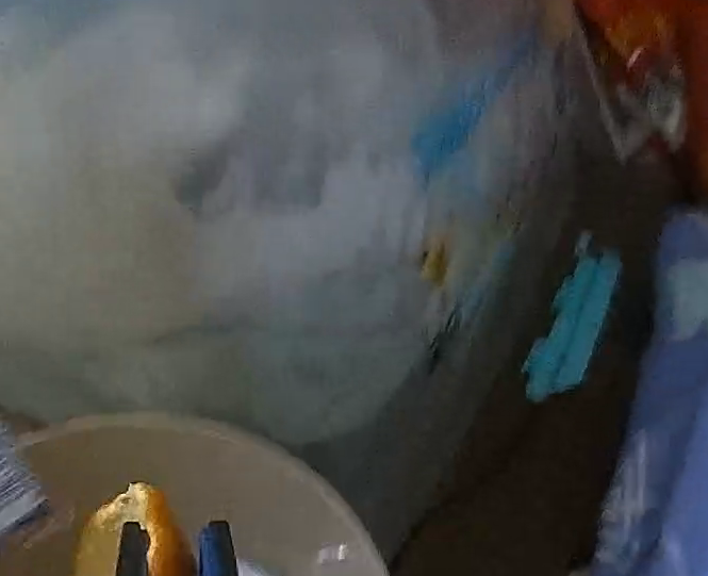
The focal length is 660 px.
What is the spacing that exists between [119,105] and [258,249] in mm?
59

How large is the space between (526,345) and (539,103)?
184mm

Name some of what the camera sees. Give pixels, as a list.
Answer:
- yellow-brown peel (159, 560)

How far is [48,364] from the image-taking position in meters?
0.249

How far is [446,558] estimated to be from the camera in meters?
0.386

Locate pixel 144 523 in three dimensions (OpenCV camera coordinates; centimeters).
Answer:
(-4.0, 4.6, 11.8)

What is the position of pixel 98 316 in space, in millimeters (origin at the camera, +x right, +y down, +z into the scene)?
(-85, 9, 209)

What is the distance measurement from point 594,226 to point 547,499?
0.300 m

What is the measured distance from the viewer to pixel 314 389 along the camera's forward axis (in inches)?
9.45

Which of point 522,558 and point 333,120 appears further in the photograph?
point 522,558

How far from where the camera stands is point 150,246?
7.04 inches

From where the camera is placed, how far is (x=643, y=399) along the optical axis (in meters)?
0.398

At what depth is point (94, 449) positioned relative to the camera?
0.732 ft

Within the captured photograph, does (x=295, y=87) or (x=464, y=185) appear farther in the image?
(x=464, y=185)

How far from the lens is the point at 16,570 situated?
0.745 feet

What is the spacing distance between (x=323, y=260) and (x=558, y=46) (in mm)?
351

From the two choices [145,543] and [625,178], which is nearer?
[145,543]

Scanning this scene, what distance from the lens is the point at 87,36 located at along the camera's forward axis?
13.5cm
